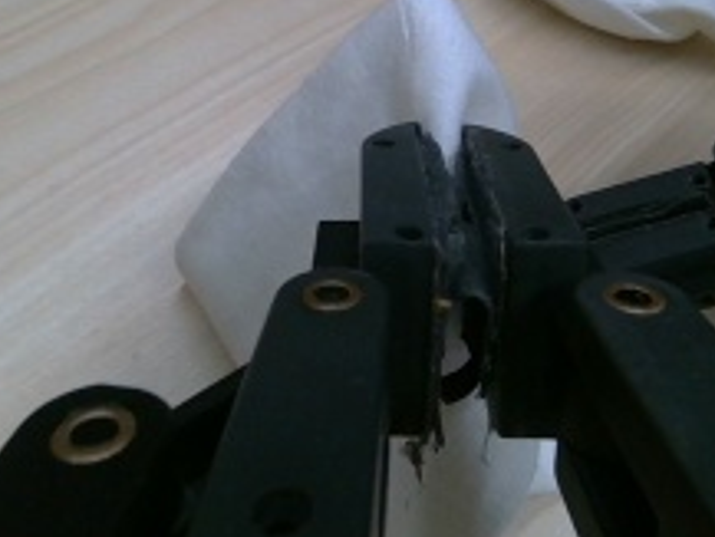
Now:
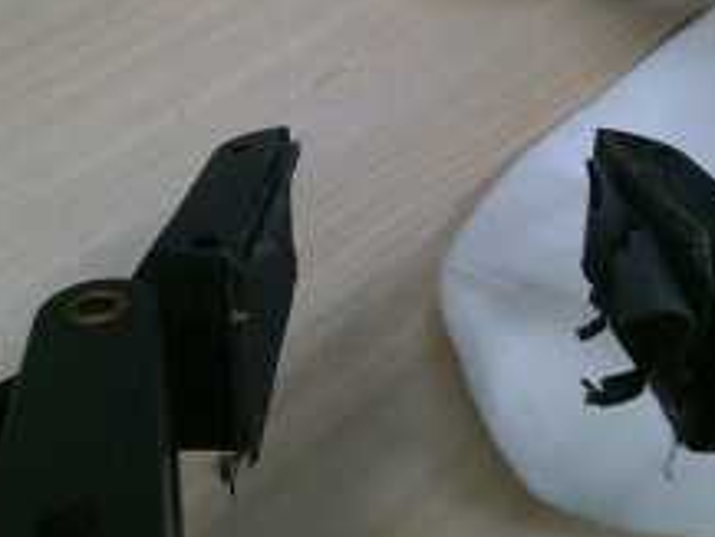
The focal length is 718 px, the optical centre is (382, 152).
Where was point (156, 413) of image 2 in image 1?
on the gripper
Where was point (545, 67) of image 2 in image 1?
hidden
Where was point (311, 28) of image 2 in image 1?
out of view
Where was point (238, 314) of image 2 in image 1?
on the gripper
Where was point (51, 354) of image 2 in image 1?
on the gripper
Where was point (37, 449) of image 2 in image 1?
on the gripper
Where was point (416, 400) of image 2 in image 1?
out of view
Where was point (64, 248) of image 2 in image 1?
out of view
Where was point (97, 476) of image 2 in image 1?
on the gripper
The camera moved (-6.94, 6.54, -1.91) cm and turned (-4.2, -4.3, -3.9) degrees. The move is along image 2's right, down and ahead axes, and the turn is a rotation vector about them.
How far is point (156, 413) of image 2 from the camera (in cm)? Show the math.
In image 1: it moves with the camera, so can't triangulate
Depth ≈ 5.6 cm
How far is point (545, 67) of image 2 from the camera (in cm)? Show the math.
In image 1: hidden, so can't triangulate
Depth ≈ 16.9 cm
